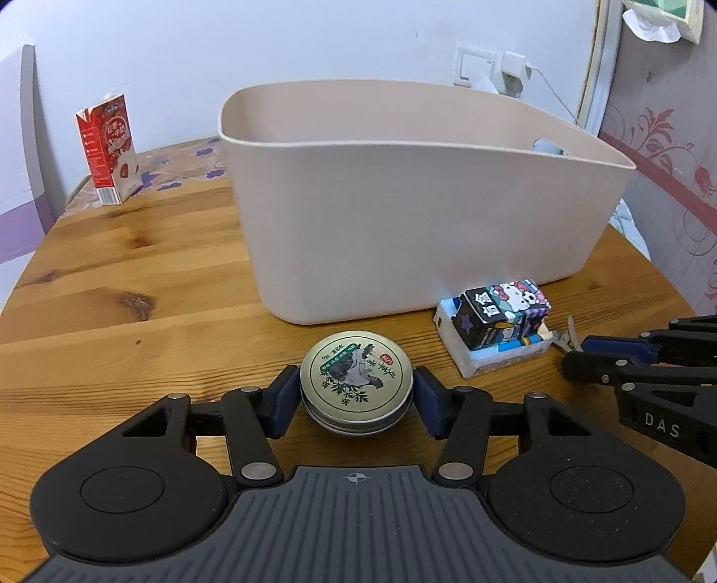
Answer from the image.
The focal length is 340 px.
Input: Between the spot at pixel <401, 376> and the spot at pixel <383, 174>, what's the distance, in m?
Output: ~0.083 m
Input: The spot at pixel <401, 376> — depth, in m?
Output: ~0.138 m
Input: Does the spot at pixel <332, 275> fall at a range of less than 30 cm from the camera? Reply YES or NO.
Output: YES
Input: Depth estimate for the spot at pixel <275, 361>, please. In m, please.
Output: ~0.185 m
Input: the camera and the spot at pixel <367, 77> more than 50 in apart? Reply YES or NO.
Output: NO
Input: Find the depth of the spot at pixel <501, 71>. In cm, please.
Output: ~52.1 cm
